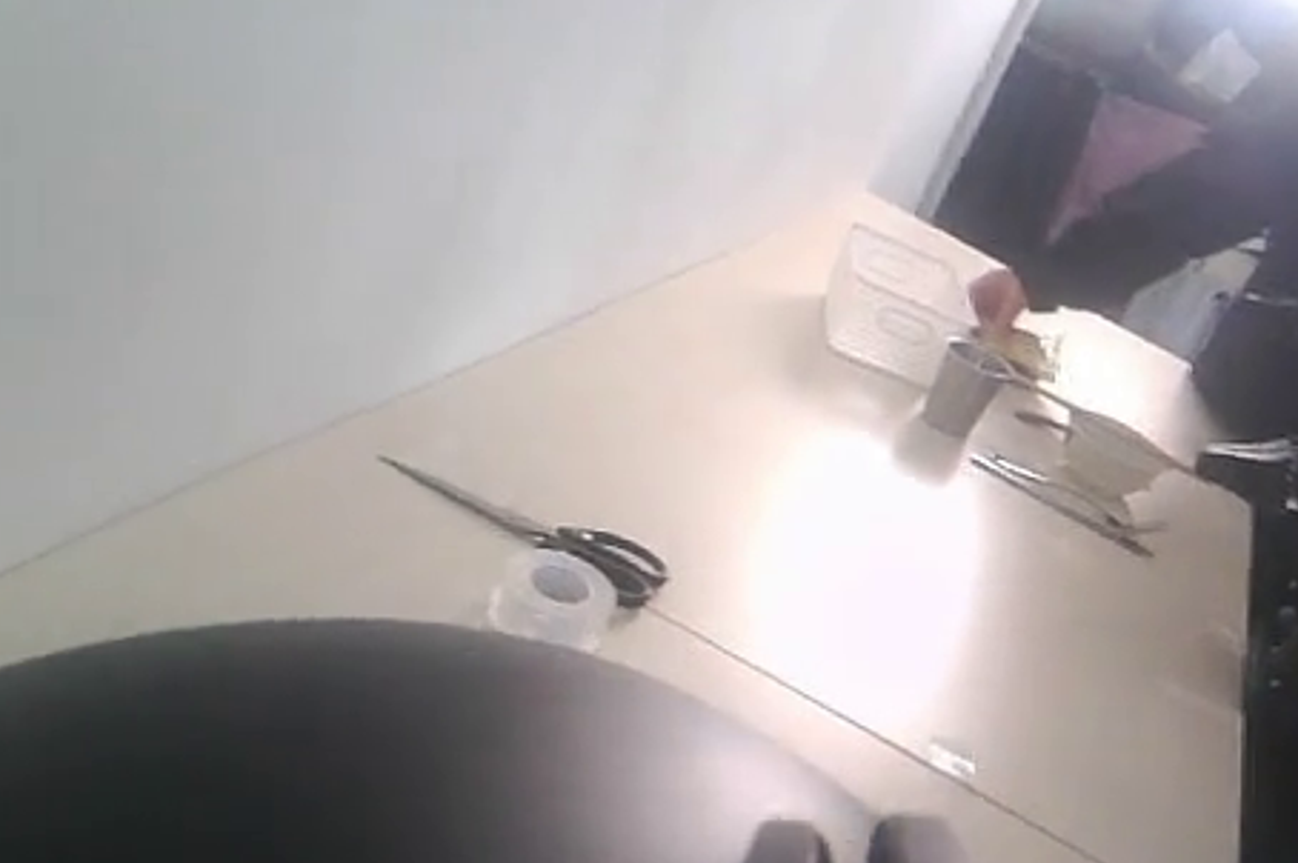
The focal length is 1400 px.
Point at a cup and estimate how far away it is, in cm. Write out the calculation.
Location: (973, 372)
Edges: (935, 429), (987, 350)
Span in pixels = √((987 - 935)² + (429 - 350)²) = 95 px
True span ≈ 8.2 cm
Distance from the camera = focal length · true span / span in pixels = 1400 · 8.2 / 95 = 120.8 cm
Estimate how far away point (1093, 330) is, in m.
1.717
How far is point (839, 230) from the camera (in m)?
1.599
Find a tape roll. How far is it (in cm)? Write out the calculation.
Location: (556, 601)
Edges: (500, 585), (612, 611)
Span in pixels = √((612 - 500)² + (611 - 585)²) = 115 px
True span ≈ 6.0 cm
Distance from the camera = focal length · true span / span in pixels = 1400 · 6.0 / 115 = 73.0 cm
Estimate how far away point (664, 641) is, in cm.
81.7
